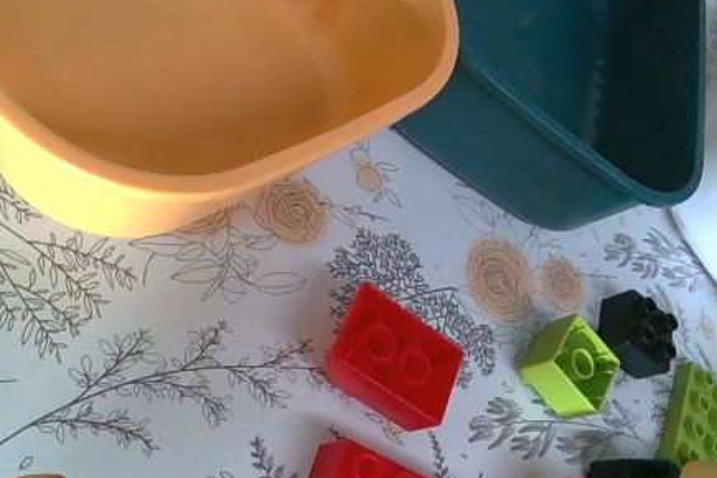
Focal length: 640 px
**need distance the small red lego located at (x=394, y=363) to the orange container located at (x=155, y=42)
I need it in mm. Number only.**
147

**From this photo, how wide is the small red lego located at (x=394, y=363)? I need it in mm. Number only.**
46

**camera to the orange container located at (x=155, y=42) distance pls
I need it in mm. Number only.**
237

